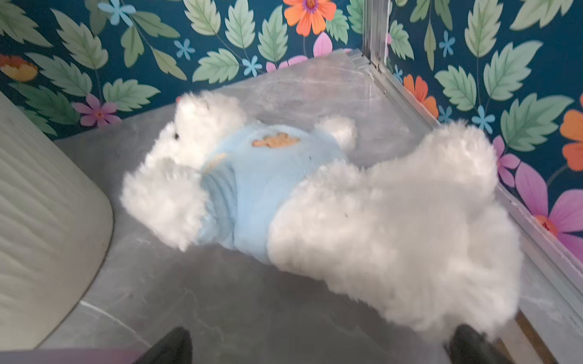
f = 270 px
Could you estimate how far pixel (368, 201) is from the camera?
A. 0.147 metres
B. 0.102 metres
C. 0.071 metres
A
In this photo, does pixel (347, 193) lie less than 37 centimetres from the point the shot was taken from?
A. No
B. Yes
B
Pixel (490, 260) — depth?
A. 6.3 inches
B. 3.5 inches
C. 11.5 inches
B
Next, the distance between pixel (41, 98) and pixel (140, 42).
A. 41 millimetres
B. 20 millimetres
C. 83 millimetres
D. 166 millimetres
D
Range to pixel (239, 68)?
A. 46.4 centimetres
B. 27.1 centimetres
A
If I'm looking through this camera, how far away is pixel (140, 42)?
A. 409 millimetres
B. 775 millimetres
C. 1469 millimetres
A
